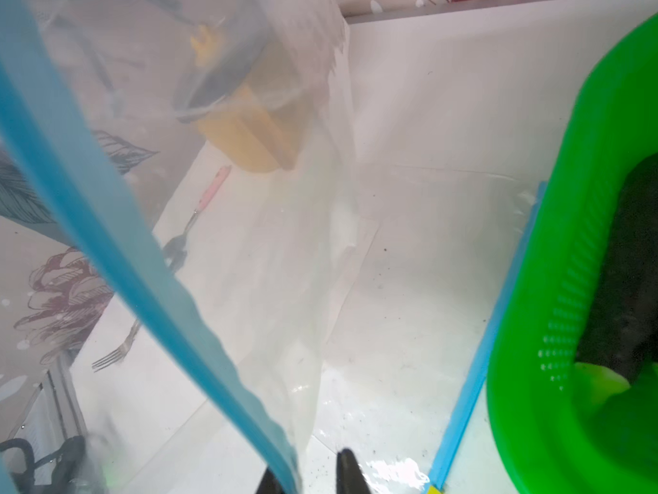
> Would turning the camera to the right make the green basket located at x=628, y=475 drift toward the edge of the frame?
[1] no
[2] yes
[1] no
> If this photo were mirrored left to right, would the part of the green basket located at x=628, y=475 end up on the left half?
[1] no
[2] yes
[2] yes
